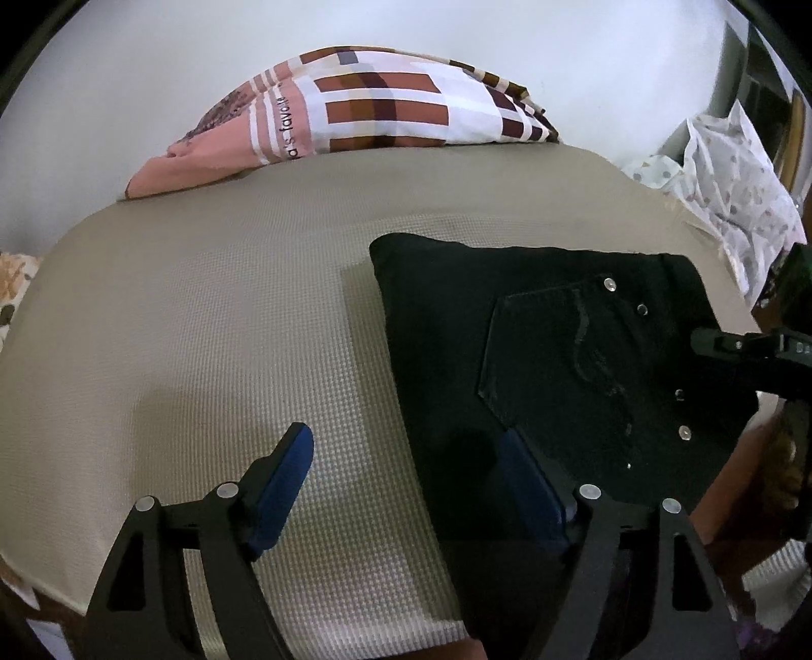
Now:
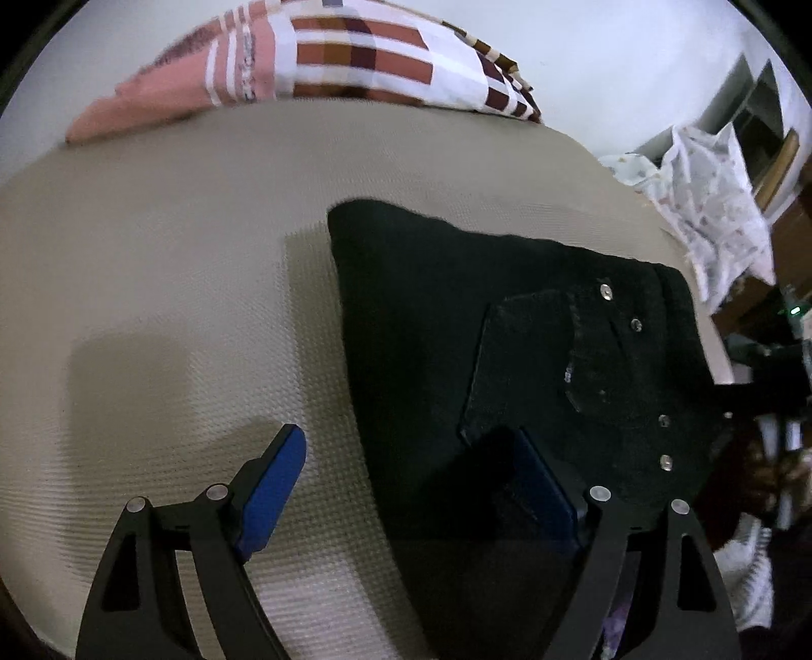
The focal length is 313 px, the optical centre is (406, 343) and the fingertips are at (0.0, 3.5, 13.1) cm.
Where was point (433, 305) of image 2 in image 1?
[450, 307]
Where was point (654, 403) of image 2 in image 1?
[666, 380]
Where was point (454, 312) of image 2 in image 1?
[466, 311]
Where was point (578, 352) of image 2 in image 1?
[584, 337]
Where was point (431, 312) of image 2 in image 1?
[448, 313]
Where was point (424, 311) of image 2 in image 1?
[443, 313]
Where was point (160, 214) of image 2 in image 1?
[228, 257]
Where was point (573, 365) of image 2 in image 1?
[580, 349]
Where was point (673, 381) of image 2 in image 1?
[685, 357]
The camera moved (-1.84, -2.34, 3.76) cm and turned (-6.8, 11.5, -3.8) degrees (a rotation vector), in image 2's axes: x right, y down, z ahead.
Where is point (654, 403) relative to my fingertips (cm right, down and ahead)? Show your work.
Same point in image 1: (666, 380)
Lens distortion: significant, but it mostly cancels in the depth
With the camera's turn undone = (666, 380) rotated by (6.8, -11.5, 3.8) degrees = (571, 353)
Disparity in x = 571 - 654 = -83 px
Pixels from centre = 571 - 406 = 165 px
Depth = (focal length · move right - pixels from centre · move ahead) / disparity = (313 · (-1.84) - 165 · 3.76) / (-83) = (-575.92 - 620.4) / (-83) = -1196.32 / (-83) = 14.4 cm
Right of the camera ≈ 15.2 cm
Down from the camera ≈ 3.7 cm
From the fingertips = (right, down, depth) - fingertips = (15.2, 3.7, 14.4) - (0.0, 3.5, 13.1) = (15.2, 0.2, 1.3) cm
Would the fingertips close on that exact spot? no
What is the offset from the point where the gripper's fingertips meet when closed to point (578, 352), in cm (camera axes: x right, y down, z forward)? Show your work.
Same point in image 1: (584, 337)
Lens distortion: significant, but it mostly cancels in the depth
With the camera's turn undone = (584, 337) rotated by (6.8, -11.5, 3.8) degrees = (511, 311)
Disparity in x = 511 - 578 = -67 px
Pixels from centre = 511 - 406 = 105 px
Depth = (focal length · move right - pixels from centre · move ahead) / disparity = (313 · (-1.84) - 105 · 3.76) / (-67) = (-575.92 - 394.8) / (-67) = -970.72 / (-67) = 14.5 cm
Right of the camera ≈ 8.9 cm
Down from the camera ≈ 0.4 cm
From the fingertips = (right, down, depth) - fingertips = (8.9, 0.4, 14.5) - (0.0, 3.5, 13.1) = (8.9, -3.1, 1.4) cm
Would the fingertips close on that exact spot? no
